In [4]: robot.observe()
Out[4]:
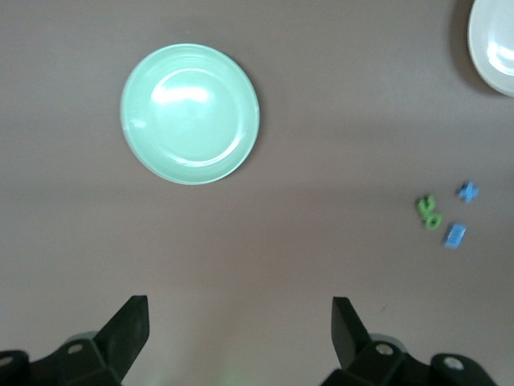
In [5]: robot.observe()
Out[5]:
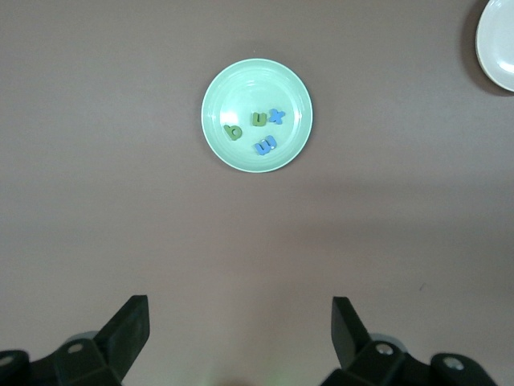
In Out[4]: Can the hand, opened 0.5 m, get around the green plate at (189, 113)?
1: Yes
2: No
1

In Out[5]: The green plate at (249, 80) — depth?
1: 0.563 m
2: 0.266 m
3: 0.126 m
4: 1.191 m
1

